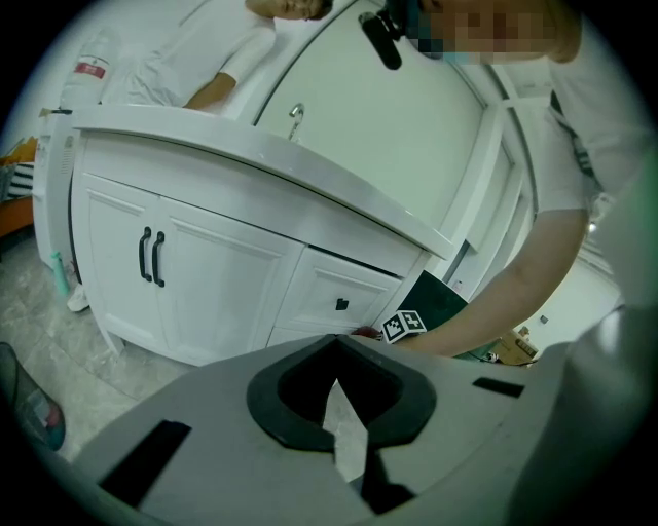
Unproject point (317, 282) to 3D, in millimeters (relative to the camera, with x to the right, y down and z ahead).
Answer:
(-30, 43, 334)

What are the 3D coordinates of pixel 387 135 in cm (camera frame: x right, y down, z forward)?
(34.3, -78.1, 76.9)

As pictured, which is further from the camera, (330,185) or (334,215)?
(334,215)

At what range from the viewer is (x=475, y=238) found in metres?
1.405

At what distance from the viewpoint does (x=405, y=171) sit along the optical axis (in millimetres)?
895

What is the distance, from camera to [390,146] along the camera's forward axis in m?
0.804

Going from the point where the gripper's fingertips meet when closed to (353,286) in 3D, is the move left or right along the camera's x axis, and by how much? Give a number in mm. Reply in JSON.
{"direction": "right", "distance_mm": 45}

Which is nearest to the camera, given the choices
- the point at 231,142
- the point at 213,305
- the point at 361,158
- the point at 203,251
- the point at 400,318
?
the point at 231,142

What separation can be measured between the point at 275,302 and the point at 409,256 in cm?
34.3

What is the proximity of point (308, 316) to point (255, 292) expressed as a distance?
14.5cm

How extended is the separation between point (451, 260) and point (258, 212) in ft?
4.948

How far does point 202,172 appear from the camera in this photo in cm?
18.5

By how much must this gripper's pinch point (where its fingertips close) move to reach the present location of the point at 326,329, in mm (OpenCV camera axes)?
(-21, 135, 304)

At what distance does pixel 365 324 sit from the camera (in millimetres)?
456

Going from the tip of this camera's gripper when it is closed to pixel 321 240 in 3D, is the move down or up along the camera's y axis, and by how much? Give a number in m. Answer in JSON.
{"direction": "up", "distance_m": 0.094}

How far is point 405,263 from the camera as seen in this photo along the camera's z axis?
0.380 m

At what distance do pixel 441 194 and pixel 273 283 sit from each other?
1378 mm

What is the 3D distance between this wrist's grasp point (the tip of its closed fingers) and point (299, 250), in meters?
0.207

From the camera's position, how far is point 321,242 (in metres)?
0.296

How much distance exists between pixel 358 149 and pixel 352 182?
76.9cm

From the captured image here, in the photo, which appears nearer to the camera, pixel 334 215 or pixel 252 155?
pixel 252 155

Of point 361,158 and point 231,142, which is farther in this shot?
point 361,158

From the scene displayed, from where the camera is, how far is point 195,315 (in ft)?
0.932

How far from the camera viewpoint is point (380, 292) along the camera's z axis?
0.406 m

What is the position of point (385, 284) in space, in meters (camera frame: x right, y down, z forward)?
(0.142, 0.058, 0.395)

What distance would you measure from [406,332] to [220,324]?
440mm

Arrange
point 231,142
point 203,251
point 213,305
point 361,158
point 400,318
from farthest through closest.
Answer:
1. point 361,158
2. point 400,318
3. point 213,305
4. point 203,251
5. point 231,142
